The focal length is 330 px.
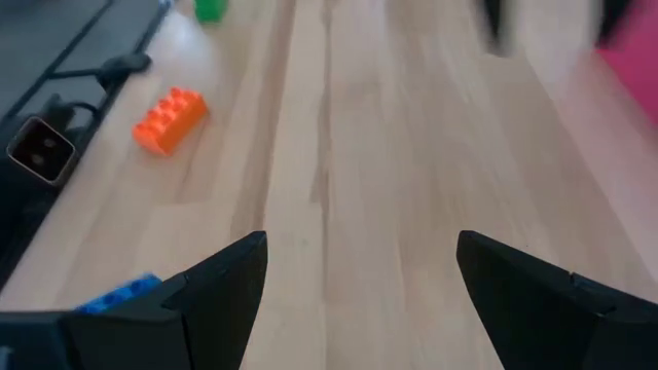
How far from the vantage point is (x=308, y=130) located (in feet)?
0.926

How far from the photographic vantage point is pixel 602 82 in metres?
0.271

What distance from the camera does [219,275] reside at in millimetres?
73

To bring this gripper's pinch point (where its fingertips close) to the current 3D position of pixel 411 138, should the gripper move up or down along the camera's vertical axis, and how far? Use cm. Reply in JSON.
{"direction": "up", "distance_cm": 5.7}

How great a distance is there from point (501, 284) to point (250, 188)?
0.200m

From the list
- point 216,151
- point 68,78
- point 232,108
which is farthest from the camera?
point 68,78

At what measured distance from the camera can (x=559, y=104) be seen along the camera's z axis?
26.3 cm

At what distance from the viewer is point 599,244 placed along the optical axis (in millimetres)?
195

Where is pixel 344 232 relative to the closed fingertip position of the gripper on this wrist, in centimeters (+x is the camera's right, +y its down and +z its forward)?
(0.0, 1.2, 11.2)

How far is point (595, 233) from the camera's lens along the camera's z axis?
0.653 feet

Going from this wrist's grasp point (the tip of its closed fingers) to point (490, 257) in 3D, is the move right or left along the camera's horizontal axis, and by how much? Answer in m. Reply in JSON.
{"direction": "right", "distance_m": 0.032}

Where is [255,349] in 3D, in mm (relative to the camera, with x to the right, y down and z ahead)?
(-41, 91, 185)

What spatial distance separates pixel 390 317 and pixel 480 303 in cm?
10.2

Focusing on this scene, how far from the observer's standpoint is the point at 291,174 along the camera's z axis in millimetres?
256

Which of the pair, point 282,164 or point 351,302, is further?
point 282,164

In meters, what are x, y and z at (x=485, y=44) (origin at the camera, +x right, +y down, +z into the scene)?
(0.150, -0.137, 0.319)

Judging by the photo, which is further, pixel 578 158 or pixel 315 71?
pixel 315 71

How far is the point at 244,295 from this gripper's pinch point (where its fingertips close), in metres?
0.042

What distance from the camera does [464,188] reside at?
22.9 cm

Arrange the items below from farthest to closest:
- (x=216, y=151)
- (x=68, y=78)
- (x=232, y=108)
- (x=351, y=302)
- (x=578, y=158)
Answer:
(x=68, y=78) > (x=232, y=108) > (x=216, y=151) > (x=578, y=158) > (x=351, y=302)

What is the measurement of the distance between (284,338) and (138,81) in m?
0.321

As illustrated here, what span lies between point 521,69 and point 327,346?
0.919ft

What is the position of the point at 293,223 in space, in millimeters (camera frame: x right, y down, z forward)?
(-25, 25, 230)

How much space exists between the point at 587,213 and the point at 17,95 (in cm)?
55.2

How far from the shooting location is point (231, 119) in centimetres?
30.2

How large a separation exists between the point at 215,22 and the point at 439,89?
296mm

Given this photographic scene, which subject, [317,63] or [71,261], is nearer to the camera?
[71,261]
